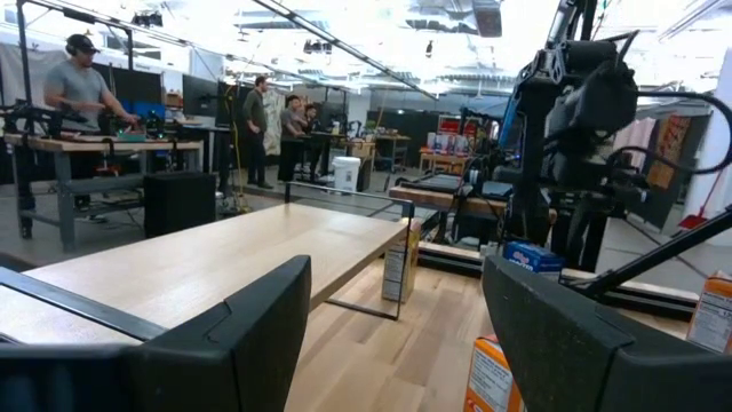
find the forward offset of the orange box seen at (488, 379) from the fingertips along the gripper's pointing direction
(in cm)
About 11.5 cm.

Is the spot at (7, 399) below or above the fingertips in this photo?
Below.

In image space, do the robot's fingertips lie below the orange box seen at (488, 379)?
No.

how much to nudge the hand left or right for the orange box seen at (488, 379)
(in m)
Right by 0.078 m.

